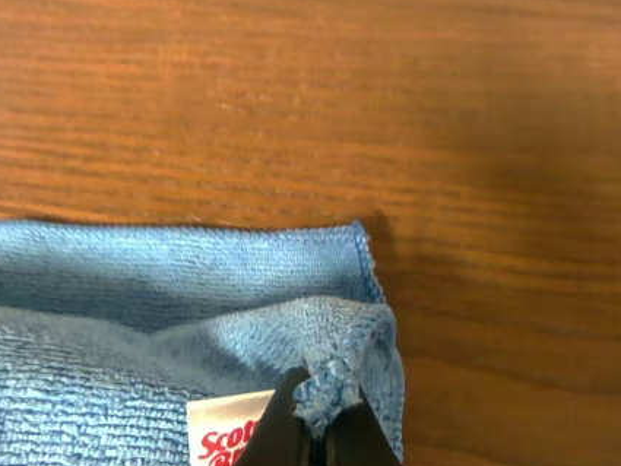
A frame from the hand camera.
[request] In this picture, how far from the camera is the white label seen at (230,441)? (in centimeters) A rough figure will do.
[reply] 11 cm
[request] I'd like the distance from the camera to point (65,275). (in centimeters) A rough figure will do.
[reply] 16 cm
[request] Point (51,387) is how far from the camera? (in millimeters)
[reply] 129 mm
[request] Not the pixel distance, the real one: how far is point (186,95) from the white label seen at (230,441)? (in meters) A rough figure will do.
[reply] 0.13 m
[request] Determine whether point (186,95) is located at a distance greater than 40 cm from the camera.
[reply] No
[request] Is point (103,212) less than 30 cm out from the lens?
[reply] Yes
